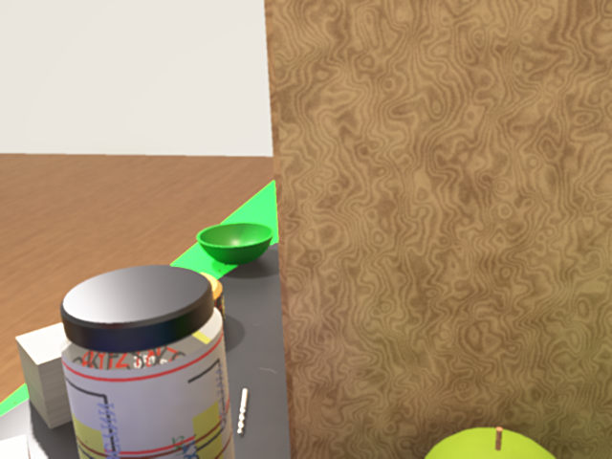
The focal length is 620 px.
Looking through the camera, the jar at [146, 365] is about 26.7 cm away.
Looking through the camera, the surface at [57, 407] is about 40.9 cm away.
Seen from the camera, the surface at [397, 250] lies at a depth of 28.0 cm.
Measured from the camera, the farther of the surface at [120, 273] and the bowl at [236, 237] is the bowl at [236, 237].
